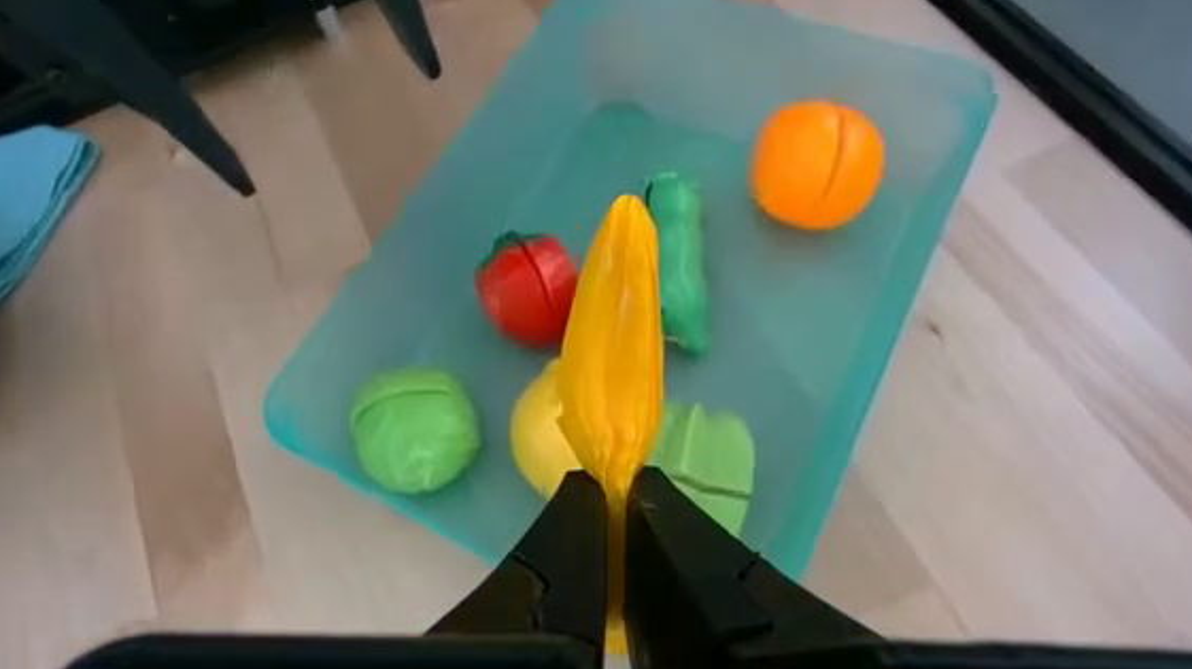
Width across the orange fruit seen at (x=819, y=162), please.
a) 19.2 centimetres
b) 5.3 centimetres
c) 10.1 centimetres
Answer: b) 5.3 centimetres
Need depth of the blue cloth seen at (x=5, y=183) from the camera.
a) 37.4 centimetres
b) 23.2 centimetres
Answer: a) 37.4 centimetres
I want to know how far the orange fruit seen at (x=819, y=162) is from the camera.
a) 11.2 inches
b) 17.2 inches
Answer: a) 11.2 inches
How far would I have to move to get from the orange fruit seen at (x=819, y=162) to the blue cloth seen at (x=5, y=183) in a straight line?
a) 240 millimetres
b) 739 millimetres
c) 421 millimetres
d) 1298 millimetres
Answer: c) 421 millimetres
